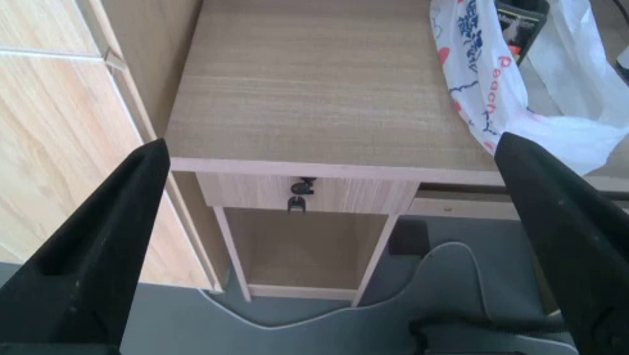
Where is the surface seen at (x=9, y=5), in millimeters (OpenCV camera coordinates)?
(-266, -149, 350)

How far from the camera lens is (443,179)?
492 millimetres

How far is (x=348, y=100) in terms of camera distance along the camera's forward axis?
525 millimetres

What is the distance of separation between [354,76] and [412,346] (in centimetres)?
73.0

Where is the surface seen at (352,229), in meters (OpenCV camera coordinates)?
(0.086, 0.127, 1.055)

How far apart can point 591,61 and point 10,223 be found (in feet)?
3.060

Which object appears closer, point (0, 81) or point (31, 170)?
point (0, 81)

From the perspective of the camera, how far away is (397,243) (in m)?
1.170

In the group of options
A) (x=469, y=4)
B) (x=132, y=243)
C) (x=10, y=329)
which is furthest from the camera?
(x=469, y=4)

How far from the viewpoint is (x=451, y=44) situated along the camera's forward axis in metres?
0.536

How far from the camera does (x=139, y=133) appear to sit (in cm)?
49.4

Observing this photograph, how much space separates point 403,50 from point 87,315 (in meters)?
0.564

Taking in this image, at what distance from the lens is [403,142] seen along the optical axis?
49.6cm

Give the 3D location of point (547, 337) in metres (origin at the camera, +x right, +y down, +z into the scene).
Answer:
(0.554, 0.383, 1.066)

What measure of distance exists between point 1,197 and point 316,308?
2.323 feet

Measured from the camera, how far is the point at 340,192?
21.46 inches

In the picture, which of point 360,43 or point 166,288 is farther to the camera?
point 166,288

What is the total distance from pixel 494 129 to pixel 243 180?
0.285 m

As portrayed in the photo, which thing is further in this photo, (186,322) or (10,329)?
(186,322)

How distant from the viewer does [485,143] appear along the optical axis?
1.566ft

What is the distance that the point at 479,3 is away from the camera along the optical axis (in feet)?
1.666

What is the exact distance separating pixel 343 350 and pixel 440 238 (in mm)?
399

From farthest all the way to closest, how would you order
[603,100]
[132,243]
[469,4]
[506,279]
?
[506,279] → [469,4] → [603,100] → [132,243]
